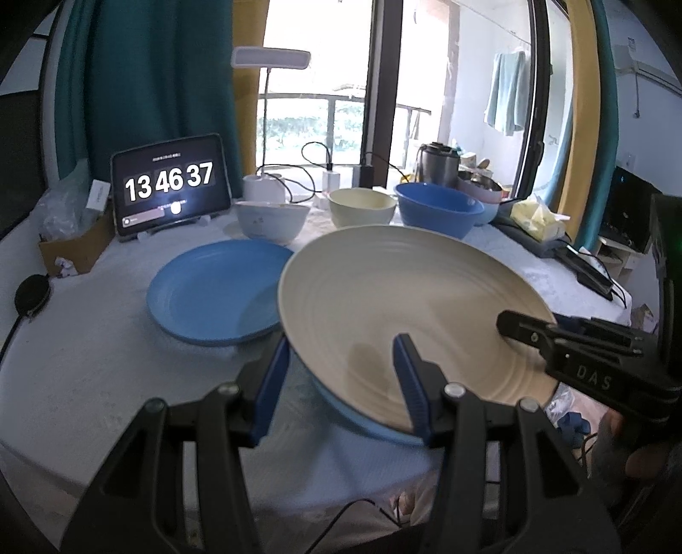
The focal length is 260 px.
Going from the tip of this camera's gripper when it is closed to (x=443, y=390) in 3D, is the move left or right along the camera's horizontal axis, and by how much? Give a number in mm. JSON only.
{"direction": "right", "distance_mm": 35}

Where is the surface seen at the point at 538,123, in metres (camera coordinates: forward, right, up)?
(0.773, 0.911, 0.693)

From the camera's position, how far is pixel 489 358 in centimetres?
14.9

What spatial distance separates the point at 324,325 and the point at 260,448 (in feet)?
0.35

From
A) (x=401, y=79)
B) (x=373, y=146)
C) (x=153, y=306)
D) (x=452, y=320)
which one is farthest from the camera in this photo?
(x=401, y=79)

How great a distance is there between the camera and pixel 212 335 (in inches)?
9.09

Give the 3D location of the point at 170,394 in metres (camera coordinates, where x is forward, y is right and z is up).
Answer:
(0.171, -0.143, -0.101)

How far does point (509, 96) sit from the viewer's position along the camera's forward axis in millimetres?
1228

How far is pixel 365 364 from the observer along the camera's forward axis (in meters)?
0.14

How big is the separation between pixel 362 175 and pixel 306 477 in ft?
1.82

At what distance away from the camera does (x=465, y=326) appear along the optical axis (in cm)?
17.7

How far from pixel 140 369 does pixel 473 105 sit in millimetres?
2885

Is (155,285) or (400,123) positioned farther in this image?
(400,123)

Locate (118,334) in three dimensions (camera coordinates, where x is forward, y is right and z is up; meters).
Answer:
(0.208, -0.246, -0.066)

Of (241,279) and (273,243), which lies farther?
(273,243)

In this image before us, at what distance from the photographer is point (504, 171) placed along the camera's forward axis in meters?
2.06

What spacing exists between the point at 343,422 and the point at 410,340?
0.11 meters

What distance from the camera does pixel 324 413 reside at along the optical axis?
18.4cm

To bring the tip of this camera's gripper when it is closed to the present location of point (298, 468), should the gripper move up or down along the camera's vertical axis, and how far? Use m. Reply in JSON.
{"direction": "down", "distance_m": 0.099}

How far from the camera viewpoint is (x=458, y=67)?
5.436ft

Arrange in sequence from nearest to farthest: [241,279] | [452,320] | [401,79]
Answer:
[452,320] → [241,279] → [401,79]

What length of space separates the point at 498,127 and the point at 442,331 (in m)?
2.08

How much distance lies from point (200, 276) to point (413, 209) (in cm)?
32.5

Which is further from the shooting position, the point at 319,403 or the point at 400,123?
the point at 400,123

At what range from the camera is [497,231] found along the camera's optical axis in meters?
0.53

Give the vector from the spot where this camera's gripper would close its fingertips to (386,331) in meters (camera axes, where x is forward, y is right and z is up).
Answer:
(0.041, 0.032, -0.003)

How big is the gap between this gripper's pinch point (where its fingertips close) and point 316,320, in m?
0.03
